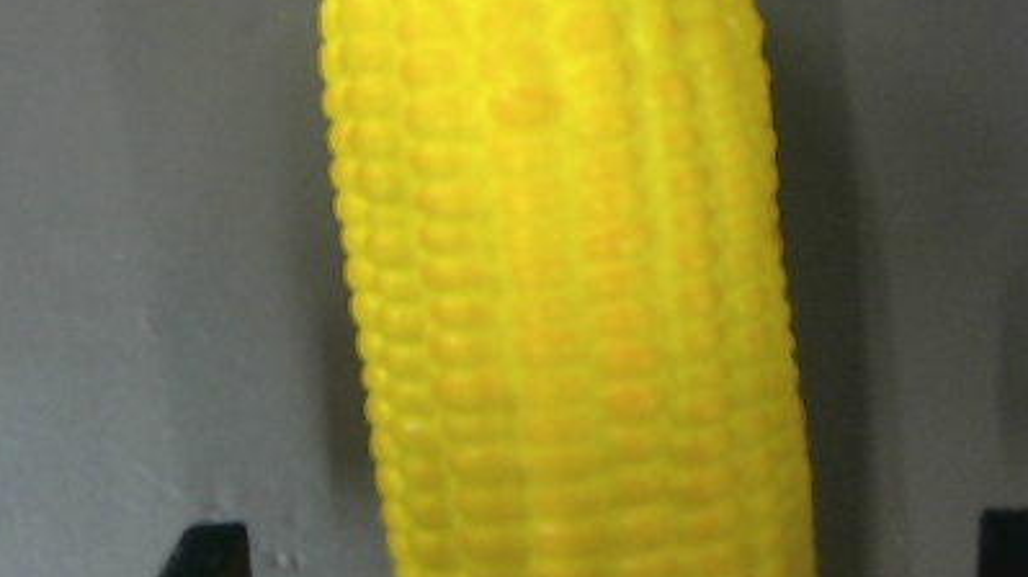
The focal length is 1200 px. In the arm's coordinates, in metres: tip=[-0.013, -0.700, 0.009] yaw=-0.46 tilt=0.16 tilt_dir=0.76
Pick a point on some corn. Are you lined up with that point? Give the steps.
Corn: pixel (550, 86)
Where the gripper would land: (607, 545)
Error right in the picture ≈ -0.010 m
Error up in the picture ≈ 0.059 m
Picture right, in the arm's axes = (cos(yaw), sin(yaw)) = (cos(-0.46), sin(-0.46)) = (0.896, -0.444)
Picture up, in the arm's axes = (-sin(yaw), cos(yaw)) = (0.444, 0.896)
Move = error right · picture right + error up · picture up = -0.010 · (0.896, -0.444) + 0.059 · (0.444, 0.896) = (0.017, 0.057) m
New position = tip + move = (-0.013, -0.700) + (0.017, 0.057) = (0.004, -0.643) m
Distance to move = √(0.017² + 0.057²) = 0.059 m
Lined up (within 0.02 m)? 0.059 ≥ 0.02, so no
